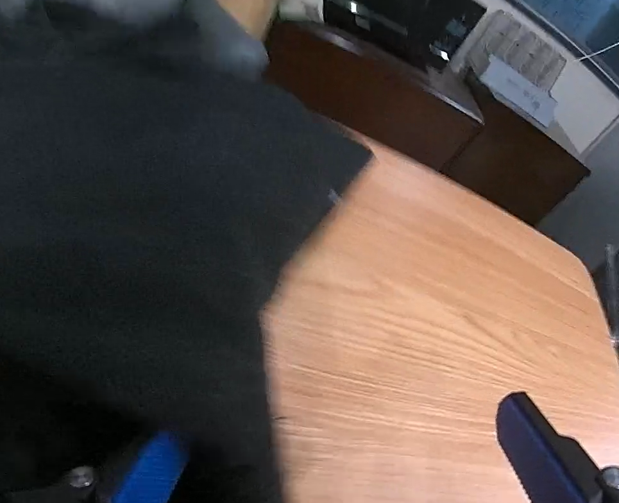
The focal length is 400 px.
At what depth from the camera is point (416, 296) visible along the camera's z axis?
229 millimetres

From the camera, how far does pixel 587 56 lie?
1.247 metres

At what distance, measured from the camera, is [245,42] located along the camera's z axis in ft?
2.152

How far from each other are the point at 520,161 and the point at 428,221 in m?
1.226

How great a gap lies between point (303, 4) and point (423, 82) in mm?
436

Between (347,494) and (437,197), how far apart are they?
0.827 feet

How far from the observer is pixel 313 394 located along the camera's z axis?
0.543ft

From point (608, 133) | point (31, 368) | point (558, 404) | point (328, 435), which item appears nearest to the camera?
point (31, 368)

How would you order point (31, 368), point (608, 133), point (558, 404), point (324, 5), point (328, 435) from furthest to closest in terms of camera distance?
point (608, 133) → point (324, 5) → point (558, 404) → point (328, 435) → point (31, 368)

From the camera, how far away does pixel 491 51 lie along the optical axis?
4.288ft

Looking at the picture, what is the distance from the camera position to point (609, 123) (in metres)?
1.402

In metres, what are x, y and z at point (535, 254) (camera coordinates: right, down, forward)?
(0.218, 0.000, 0.338)

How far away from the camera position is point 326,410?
16.3 cm

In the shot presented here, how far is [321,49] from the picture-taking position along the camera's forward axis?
3.485 ft

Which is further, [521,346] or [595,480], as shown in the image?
[521,346]

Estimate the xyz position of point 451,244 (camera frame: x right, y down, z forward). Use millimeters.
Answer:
(106, -6, 283)

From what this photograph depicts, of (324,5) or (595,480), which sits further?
(324,5)

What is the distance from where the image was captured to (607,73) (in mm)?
1278

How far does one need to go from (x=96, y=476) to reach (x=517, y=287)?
0.308 m

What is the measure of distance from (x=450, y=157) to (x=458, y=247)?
1.071m

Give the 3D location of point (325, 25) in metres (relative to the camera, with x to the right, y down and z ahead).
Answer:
(0.033, -0.691, 1.065)

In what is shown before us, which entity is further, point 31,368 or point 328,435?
point 328,435

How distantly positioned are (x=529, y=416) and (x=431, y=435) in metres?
0.102
